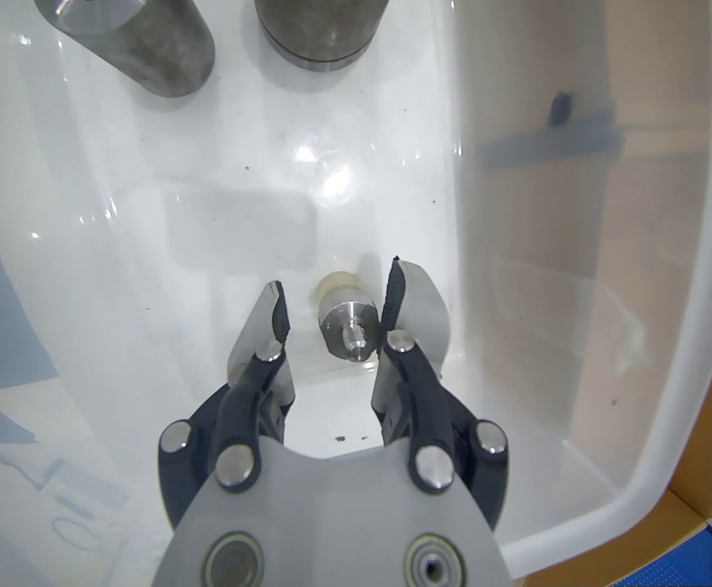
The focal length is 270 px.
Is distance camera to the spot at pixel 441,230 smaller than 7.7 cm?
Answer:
No.
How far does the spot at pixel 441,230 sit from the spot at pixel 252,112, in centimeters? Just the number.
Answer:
10.9
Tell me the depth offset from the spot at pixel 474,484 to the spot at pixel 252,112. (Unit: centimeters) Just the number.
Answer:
5.9
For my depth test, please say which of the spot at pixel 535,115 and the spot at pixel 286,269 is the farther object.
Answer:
spot at pixel 286,269
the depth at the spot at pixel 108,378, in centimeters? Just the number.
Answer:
14.7
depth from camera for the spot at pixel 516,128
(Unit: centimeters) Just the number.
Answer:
9.7
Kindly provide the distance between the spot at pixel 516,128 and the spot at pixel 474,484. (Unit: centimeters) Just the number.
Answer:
11.8
